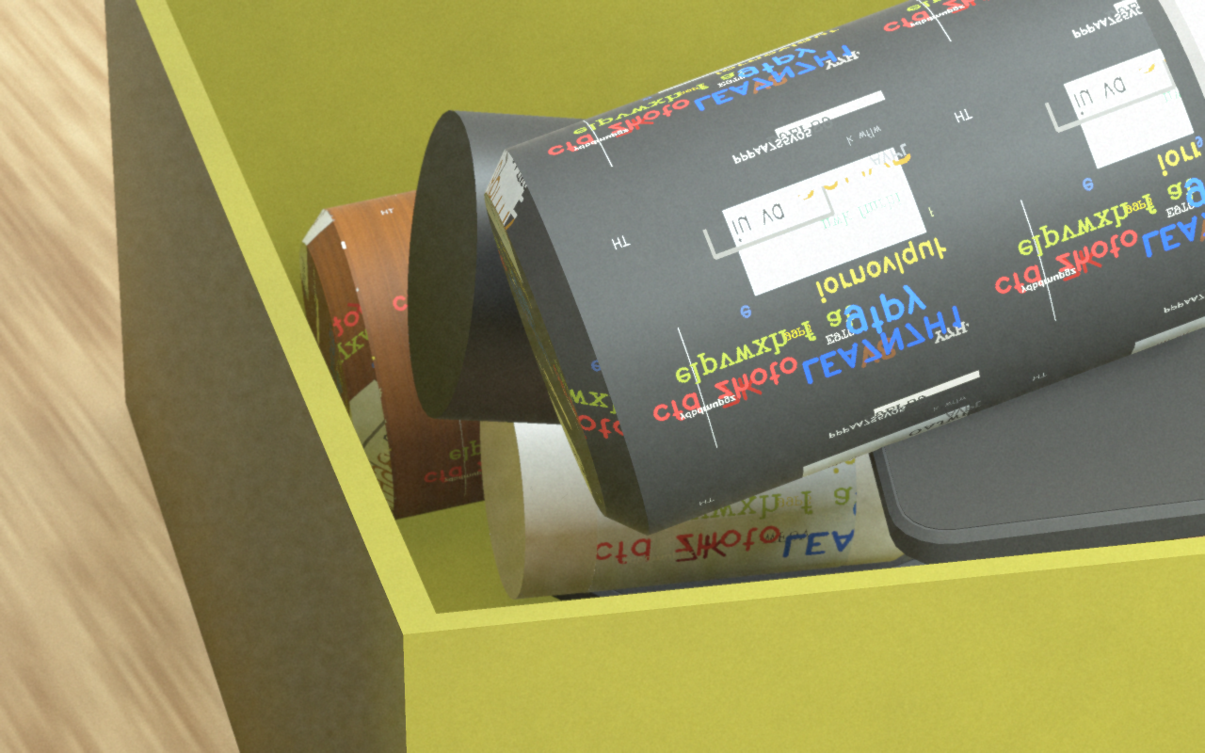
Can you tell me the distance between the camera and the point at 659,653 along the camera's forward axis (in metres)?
0.719

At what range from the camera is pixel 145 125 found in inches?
39.90

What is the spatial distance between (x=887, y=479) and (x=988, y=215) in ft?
0.178

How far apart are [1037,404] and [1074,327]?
0.027 m

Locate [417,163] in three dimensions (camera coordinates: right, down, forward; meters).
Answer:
(-0.043, -0.050, 1.104)

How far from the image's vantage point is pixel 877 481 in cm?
84.6

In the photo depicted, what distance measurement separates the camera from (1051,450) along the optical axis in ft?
2.767

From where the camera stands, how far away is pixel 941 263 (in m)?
0.818

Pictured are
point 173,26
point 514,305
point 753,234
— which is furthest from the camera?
point 173,26

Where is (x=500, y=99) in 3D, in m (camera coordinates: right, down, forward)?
(-0.024, -0.065, 1.102)

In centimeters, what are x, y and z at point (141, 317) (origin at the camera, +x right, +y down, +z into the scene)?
(-10.4, -1.3, 105.9)

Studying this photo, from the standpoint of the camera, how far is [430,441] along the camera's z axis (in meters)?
1.007

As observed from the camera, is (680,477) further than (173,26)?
No

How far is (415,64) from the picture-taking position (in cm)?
109.5

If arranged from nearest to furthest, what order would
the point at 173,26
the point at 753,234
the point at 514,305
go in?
the point at 753,234
the point at 514,305
the point at 173,26

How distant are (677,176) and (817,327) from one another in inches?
1.42

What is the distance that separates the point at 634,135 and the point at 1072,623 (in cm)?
14.3

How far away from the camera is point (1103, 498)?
832 millimetres

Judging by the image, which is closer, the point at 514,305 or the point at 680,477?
the point at 680,477

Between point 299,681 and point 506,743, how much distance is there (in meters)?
0.124

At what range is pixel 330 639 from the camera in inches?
31.11

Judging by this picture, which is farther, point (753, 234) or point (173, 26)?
point (173, 26)

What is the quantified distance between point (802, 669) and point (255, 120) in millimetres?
397
